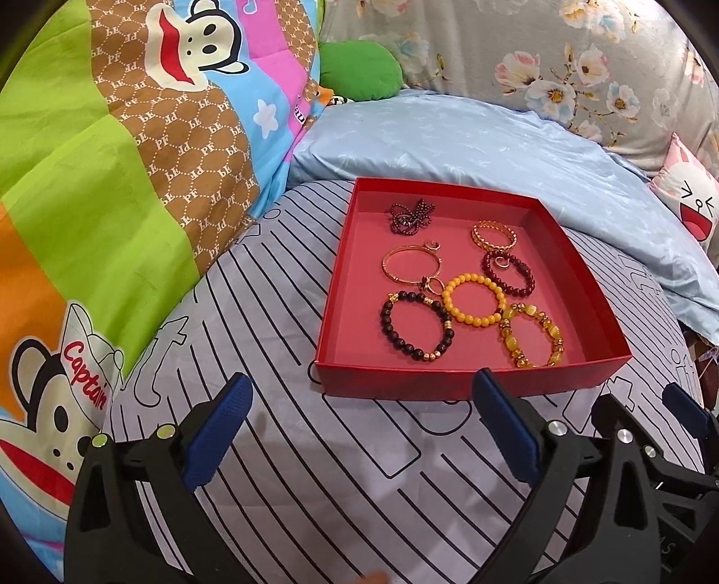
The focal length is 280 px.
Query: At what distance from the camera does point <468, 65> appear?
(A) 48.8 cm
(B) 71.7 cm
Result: (B) 71.7 cm
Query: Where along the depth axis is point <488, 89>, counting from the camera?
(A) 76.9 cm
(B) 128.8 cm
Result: (A) 76.9 cm
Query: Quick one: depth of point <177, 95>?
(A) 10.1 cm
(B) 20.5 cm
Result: (B) 20.5 cm
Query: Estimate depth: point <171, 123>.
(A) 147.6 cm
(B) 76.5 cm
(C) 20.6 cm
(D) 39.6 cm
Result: (C) 20.6 cm
